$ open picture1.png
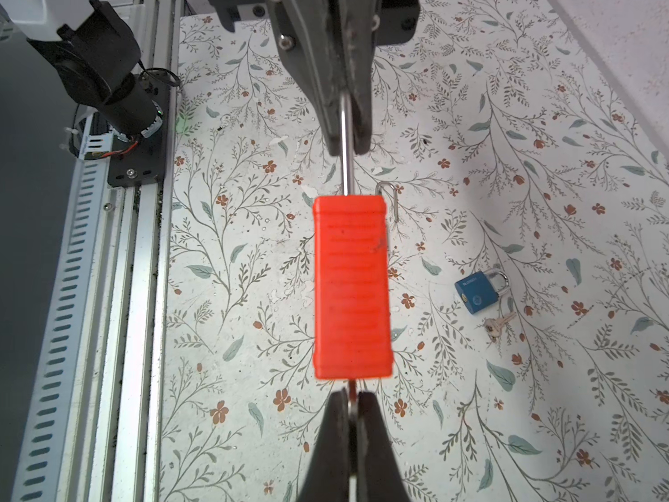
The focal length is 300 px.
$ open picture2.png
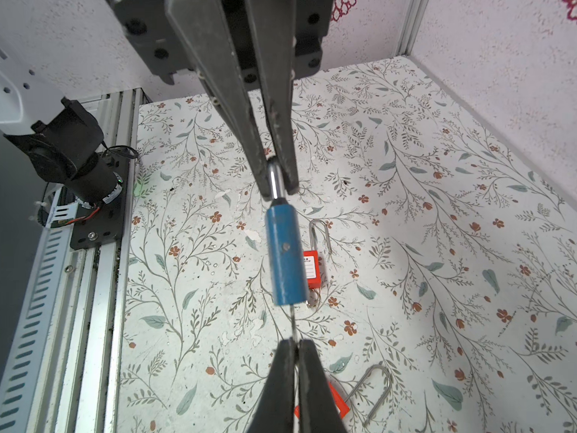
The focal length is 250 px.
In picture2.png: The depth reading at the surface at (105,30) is 53.4 cm.
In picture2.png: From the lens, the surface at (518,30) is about 44.9 cm away.
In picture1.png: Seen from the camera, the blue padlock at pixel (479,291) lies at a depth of 33.8 cm.
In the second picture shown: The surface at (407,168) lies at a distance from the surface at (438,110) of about 20.0 cm.
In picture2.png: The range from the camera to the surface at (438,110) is 54.5 cm.
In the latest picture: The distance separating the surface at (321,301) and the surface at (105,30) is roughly 67.0 cm.
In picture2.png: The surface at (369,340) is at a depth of 31.0 cm.
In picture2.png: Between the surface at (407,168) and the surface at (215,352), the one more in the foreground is the surface at (215,352).
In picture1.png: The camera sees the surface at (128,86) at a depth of 39.8 cm.
